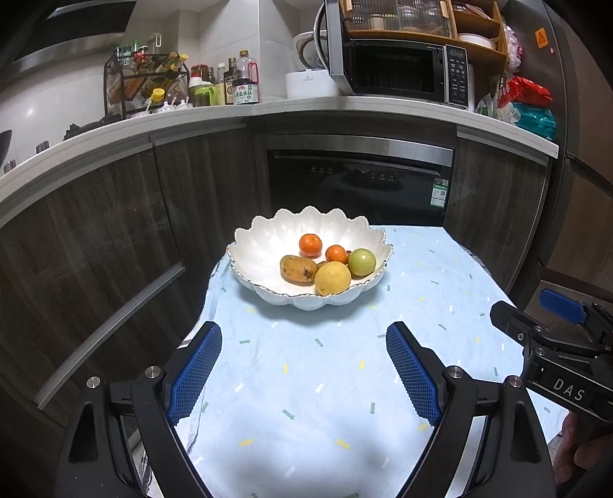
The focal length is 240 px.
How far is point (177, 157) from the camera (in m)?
0.48
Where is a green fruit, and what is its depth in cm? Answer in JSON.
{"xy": [363, 261], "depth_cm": 38.0}
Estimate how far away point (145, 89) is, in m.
0.60
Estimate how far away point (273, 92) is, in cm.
77.4
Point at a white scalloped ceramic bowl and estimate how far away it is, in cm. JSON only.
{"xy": [256, 251], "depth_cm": 44.9}
